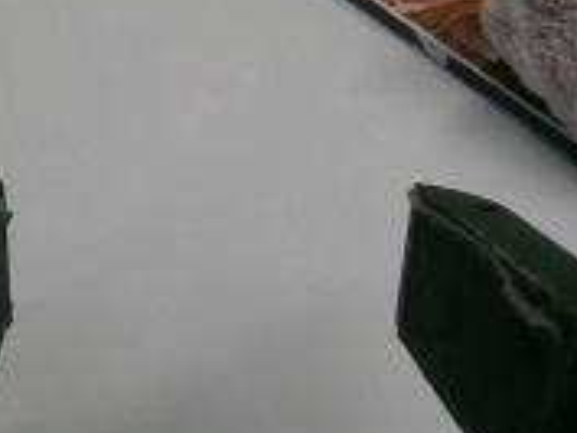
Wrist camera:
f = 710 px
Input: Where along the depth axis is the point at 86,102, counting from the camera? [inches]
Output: 7.7 in
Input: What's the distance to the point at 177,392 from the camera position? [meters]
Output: 0.144 m
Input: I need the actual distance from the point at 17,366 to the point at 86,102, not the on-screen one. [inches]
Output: 3.3 in
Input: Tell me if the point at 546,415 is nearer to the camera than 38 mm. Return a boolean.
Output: false
